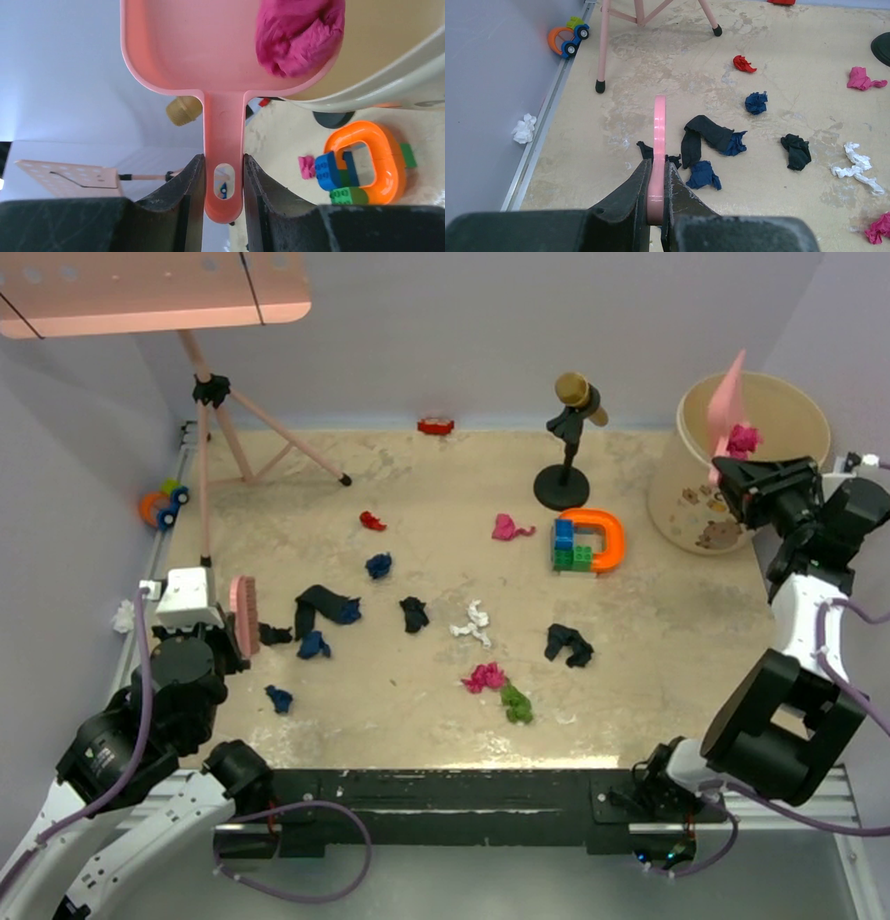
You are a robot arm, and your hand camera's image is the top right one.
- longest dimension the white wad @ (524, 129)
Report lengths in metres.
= 0.059
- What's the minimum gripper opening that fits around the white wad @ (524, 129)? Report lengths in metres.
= 0.033
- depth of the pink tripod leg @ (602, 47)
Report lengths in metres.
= 0.413
